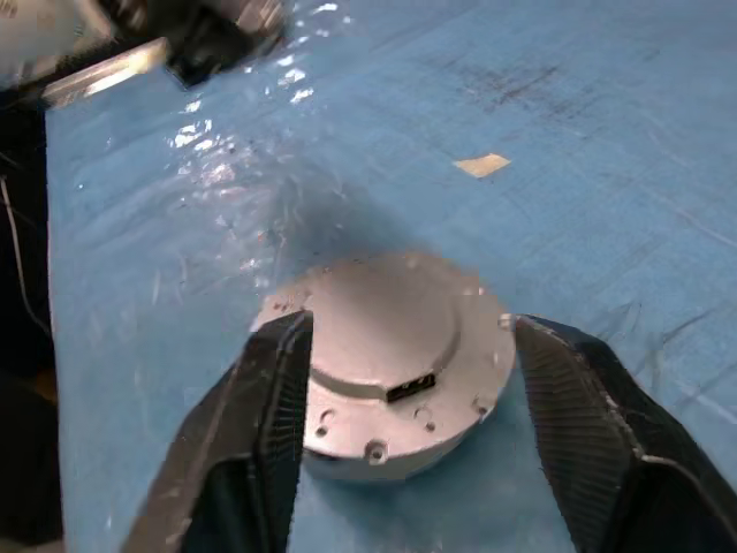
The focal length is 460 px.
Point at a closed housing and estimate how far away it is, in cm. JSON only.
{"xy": [396, 444], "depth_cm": 13.8}
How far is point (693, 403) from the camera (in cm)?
16.2
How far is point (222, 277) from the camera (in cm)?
27.0
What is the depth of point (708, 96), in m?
0.270
